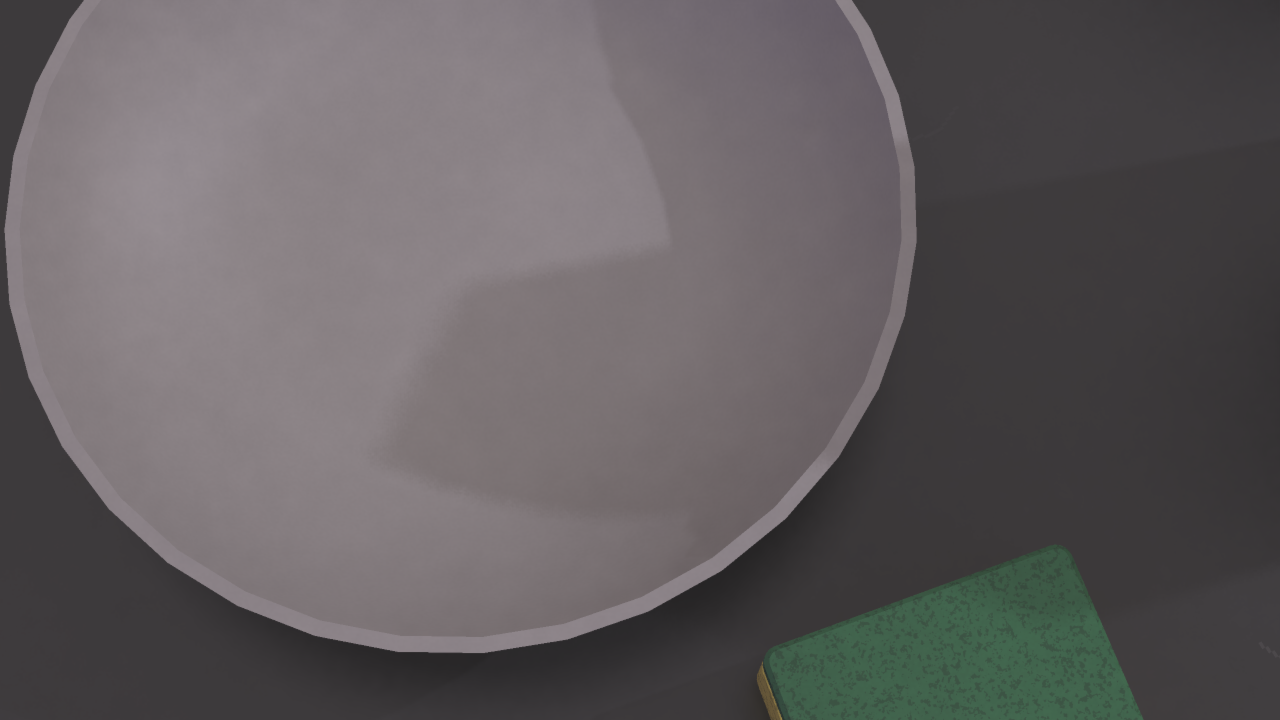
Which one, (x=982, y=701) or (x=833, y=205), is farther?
(x=833, y=205)

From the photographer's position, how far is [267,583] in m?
0.36

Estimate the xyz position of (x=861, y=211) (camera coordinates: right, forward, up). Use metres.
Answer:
(0.046, 0.390, 0.031)

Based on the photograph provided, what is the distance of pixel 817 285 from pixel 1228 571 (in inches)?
4.13

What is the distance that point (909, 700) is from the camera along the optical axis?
360 mm

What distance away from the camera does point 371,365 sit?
40.6cm

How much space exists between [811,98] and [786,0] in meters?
0.02

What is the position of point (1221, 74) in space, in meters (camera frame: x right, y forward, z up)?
(0.132, 0.429, 0.065)

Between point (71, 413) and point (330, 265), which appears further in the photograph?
point (330, 265)

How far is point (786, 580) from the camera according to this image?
39.6cm

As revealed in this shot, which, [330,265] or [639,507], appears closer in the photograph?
[639,507]

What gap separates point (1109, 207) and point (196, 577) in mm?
212

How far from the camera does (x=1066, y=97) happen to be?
1.403 ft

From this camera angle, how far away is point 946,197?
0.42 metres

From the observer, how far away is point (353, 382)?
40.4 centimetres

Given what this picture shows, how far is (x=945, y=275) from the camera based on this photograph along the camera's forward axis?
1.362 ft

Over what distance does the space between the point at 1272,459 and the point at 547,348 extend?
156 mm
